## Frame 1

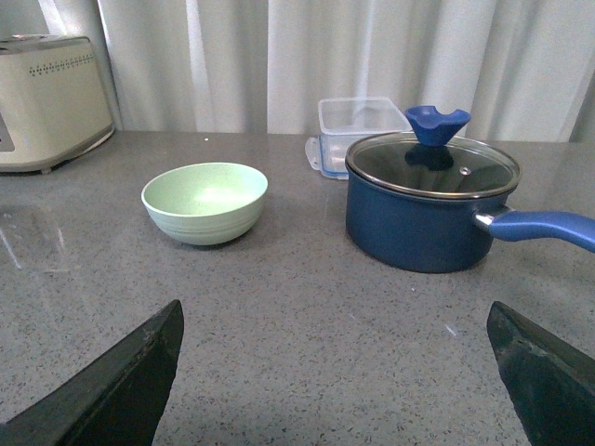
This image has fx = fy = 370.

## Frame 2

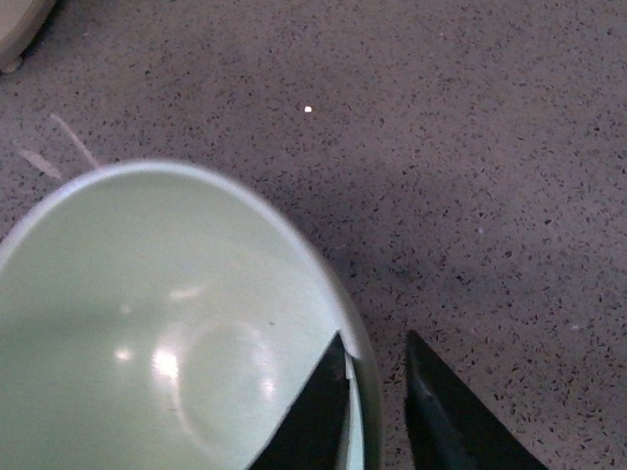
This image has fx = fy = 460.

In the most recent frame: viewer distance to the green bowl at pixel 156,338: 6.9 in.
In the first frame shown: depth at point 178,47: 27.4 in.
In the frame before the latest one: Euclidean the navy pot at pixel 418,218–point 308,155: 12.8 in.
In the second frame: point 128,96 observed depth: 9.9 in.
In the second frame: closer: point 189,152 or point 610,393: Point 610,393.
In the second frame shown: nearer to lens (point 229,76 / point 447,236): Point 447,236.
